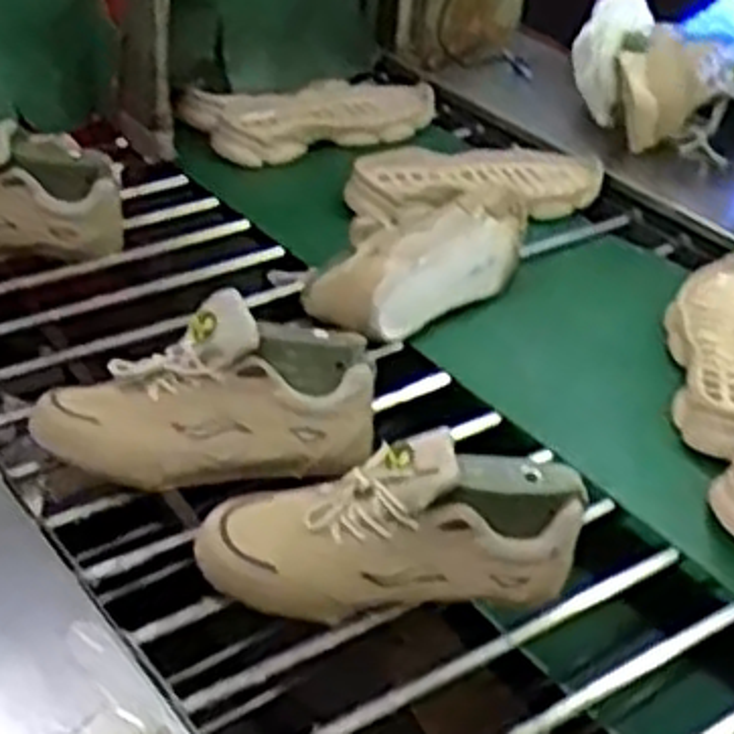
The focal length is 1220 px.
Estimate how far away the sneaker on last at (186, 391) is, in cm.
98.0
